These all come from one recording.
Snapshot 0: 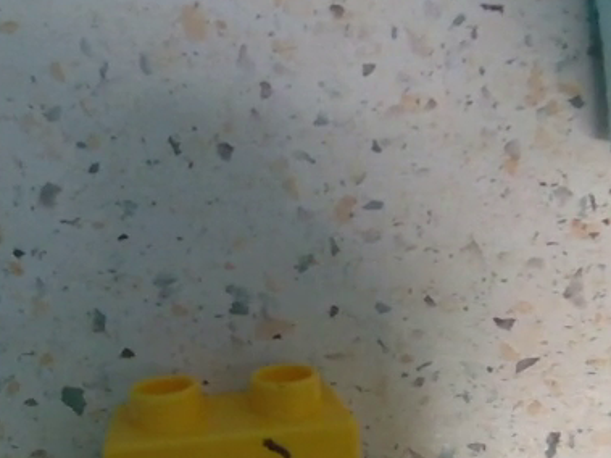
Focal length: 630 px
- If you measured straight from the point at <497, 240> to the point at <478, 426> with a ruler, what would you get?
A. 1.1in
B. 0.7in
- A
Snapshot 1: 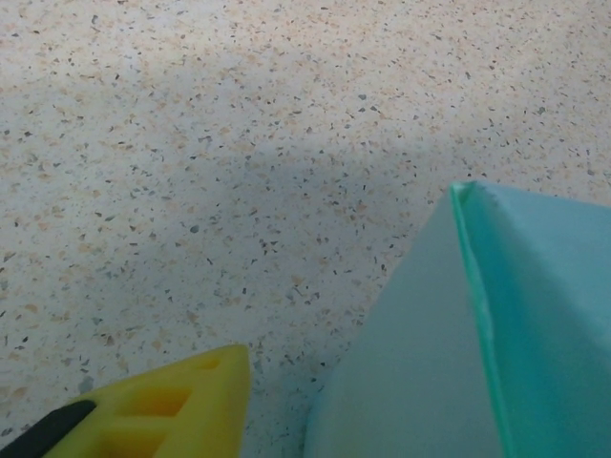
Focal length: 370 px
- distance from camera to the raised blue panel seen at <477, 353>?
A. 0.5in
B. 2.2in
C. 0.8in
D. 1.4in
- B
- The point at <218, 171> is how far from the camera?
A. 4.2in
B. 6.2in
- B
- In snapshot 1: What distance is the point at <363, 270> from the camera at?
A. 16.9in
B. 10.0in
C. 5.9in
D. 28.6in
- C
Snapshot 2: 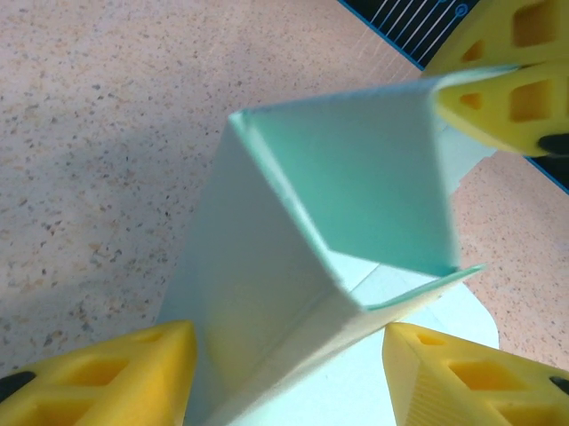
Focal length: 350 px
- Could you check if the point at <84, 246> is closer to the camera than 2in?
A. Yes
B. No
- B
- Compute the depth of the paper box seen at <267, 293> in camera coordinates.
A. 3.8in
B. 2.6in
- B
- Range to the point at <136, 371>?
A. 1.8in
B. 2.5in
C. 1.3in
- B
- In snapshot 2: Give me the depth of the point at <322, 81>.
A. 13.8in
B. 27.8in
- A
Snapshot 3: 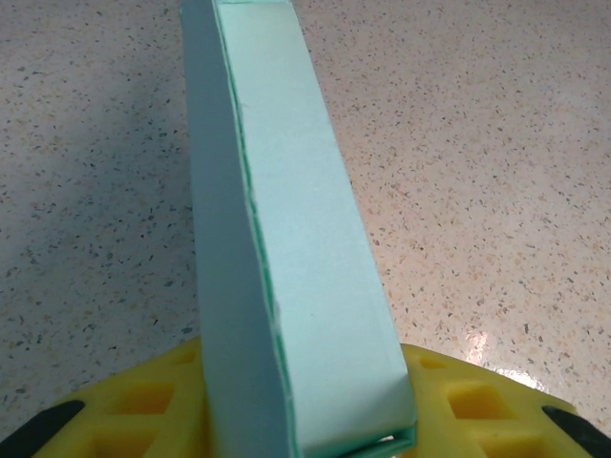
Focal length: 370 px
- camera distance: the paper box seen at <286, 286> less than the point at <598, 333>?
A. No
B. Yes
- B
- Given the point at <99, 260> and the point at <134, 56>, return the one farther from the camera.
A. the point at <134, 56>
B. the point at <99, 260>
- A
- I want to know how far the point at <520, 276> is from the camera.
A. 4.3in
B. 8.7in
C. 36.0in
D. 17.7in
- B
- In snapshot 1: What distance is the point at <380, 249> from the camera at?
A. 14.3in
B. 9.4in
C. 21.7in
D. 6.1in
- D
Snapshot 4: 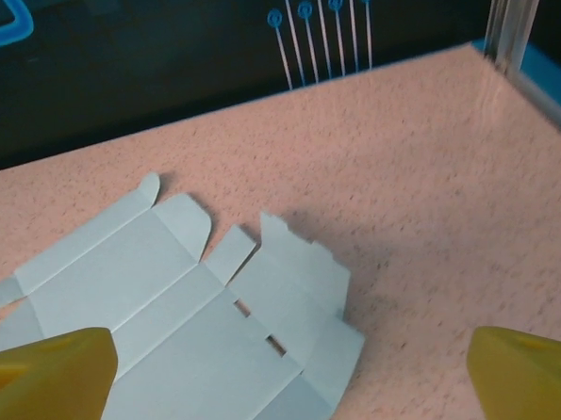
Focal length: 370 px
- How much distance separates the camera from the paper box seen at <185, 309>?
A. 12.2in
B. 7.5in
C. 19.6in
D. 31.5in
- A
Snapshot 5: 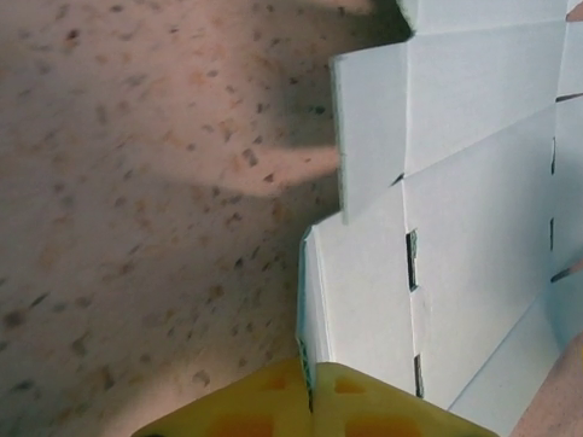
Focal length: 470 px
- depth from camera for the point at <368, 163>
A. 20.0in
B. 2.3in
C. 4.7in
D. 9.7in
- C
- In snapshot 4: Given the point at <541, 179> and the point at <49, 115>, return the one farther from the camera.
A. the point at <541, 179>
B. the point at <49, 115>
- B
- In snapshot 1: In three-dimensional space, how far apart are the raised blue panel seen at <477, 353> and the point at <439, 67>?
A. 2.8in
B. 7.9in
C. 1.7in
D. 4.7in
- B
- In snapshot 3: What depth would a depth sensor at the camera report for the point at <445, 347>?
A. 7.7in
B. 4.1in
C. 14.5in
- A
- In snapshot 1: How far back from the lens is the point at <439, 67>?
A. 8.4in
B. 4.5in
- A
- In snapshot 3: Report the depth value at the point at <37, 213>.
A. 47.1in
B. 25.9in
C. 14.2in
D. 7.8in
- D
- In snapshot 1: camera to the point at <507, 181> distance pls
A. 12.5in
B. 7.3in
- B
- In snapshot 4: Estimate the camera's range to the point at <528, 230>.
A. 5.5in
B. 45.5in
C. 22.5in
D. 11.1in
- D
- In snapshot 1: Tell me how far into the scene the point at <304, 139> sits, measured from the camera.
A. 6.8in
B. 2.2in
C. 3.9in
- A
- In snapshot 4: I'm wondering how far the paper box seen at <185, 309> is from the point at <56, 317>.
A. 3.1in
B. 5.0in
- B
